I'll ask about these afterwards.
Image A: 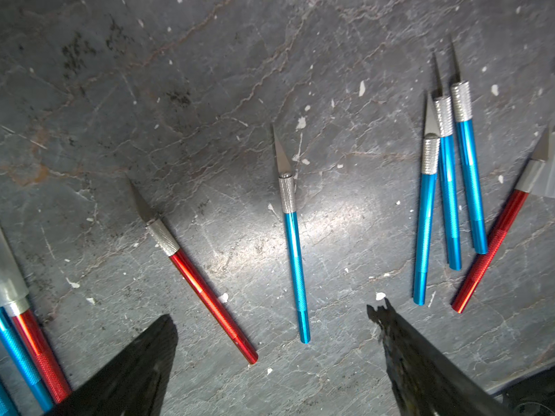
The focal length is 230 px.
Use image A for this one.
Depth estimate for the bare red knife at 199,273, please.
Depth: 143 millimetres.
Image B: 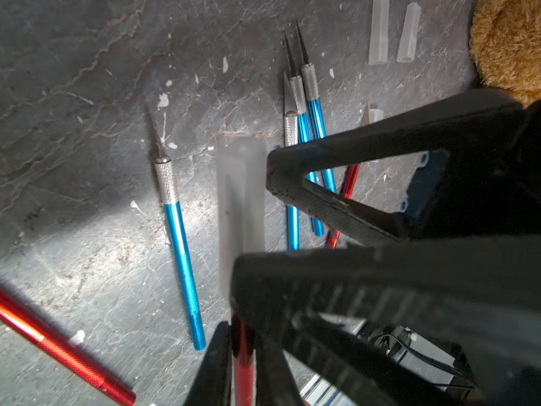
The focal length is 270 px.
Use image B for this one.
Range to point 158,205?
The depth is 129 millimetres.
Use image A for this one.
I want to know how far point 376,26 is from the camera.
About 113 millimetres from the camera.
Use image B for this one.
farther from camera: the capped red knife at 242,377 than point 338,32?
No
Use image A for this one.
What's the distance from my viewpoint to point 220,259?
That's 143 millimetres.
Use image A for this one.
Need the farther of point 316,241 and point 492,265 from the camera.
My answer is point 492,265.
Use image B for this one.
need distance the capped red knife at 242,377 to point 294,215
I'd say 114 millimetres.
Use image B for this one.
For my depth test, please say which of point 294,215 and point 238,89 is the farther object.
Point 294,215 is the more distant one.
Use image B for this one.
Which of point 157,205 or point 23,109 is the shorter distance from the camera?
Point 23,109 sits closer.
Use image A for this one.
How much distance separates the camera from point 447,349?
About 202 millimetres.
